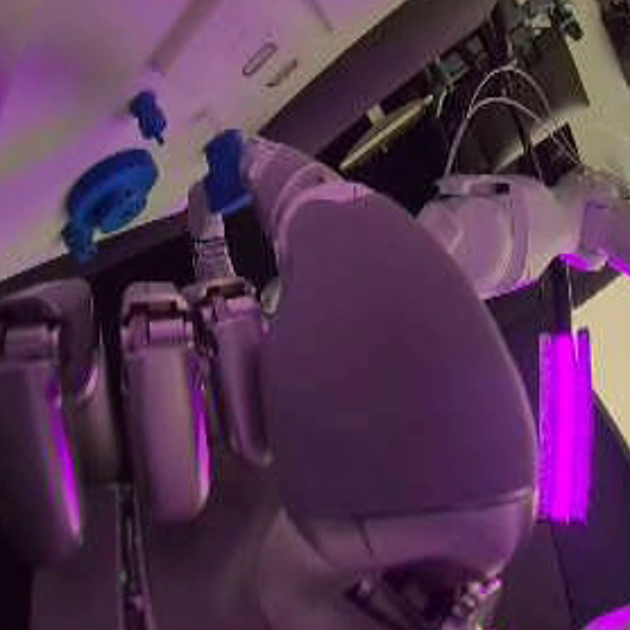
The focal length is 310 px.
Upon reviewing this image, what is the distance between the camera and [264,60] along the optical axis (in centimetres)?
15.5

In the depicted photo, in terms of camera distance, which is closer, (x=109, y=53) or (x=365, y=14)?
(x=109, y=53)

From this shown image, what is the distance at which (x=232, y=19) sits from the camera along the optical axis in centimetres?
10.6

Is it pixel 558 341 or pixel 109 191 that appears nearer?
pixel 109 191

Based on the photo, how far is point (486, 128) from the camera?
1.242 meters

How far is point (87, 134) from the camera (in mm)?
108

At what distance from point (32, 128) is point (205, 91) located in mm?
98

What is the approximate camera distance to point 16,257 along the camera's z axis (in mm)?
137

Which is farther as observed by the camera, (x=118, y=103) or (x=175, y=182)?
(x=175, y=182)

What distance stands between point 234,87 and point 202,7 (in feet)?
0.247

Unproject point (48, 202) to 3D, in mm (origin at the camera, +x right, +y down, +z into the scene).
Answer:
(-150, -45, 125)

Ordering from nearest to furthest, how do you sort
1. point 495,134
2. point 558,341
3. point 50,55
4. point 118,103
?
point 50,55
point 118,103
point 558,341
point 495,134

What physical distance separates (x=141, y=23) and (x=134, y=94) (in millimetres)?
39

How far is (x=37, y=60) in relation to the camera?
0.056 meters

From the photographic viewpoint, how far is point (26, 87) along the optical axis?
0.197 feet

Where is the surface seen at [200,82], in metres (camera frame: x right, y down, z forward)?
(-0.061, -0.099, 0.136)

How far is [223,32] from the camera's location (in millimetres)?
110

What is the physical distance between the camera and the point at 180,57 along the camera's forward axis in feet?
0.349

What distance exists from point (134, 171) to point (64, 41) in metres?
0.091

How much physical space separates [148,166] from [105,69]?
0.248ft

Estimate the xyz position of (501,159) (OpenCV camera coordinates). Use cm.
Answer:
(88.9, -54.4, 120.2)

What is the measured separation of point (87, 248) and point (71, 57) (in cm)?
13.2

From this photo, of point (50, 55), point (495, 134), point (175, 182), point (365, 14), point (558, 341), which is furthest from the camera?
point (495, 134)
